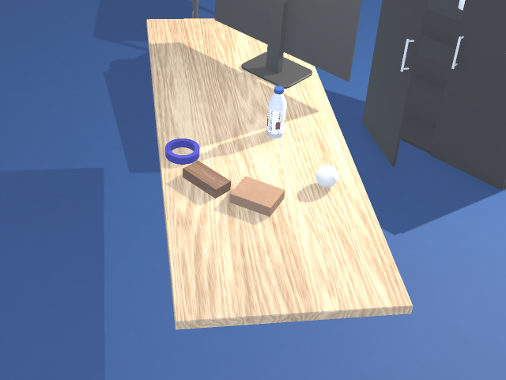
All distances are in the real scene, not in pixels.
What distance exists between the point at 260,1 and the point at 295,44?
197 millimetres

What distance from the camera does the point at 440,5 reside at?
3.606 m

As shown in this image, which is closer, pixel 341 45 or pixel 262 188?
pixel 262 188

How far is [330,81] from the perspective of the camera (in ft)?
14.428

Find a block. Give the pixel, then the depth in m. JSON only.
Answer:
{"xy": [206, 179], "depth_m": 2.358}

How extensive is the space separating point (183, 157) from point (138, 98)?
177.4 centimetres

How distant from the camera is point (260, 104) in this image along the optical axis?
2.763 metres

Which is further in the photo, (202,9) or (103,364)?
(202,9)

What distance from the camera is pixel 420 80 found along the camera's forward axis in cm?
397.9

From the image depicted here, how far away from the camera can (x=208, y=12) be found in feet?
16.318

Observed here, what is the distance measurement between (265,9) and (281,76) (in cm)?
23.9

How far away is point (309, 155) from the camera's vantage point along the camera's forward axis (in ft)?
8.333

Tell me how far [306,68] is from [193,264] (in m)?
1.101

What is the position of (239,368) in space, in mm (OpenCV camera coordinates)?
(-45, 611, 2804)

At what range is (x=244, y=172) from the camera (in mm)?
2451

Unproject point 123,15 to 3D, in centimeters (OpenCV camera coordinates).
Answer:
(-77.0, -103.9, 487.4)

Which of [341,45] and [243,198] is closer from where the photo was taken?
[243,198]

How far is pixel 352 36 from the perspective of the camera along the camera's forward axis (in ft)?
8.680

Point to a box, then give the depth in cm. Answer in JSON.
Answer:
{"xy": [257, 196], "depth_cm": 230.7}
